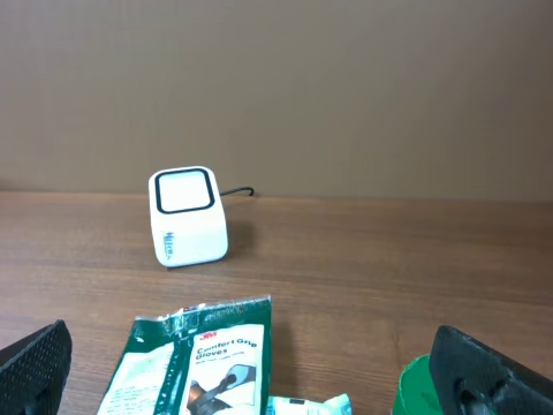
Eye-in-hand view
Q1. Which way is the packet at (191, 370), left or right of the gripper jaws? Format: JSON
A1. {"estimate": "left"}

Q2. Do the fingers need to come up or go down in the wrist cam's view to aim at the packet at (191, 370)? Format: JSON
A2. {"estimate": "down"}

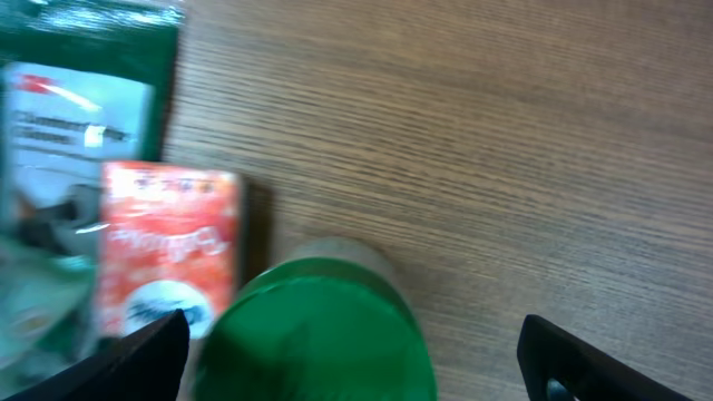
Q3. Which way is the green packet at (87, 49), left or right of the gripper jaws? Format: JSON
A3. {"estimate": "left"}

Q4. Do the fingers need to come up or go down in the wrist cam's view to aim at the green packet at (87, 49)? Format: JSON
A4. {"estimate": "up"}

